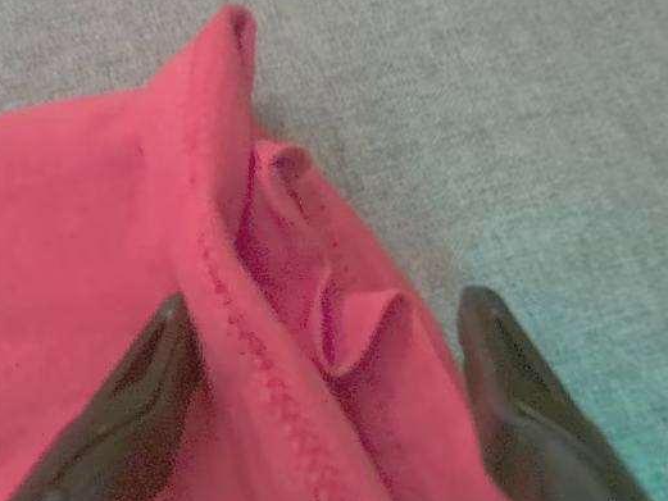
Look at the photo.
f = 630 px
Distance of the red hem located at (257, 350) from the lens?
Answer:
I'd estimate 9.2 cm.
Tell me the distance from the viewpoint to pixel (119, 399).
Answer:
8.4 cm, roughly.
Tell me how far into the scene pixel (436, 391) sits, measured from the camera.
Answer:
9.9 cm.
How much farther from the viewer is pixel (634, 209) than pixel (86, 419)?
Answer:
3.8 cm behind.
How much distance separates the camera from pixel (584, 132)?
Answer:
Approximately 12.5 cm.
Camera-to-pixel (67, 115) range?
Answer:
Roughly 11.4 cm from the viewpoint.
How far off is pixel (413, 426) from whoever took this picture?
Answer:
Roughly 9.8 cm.
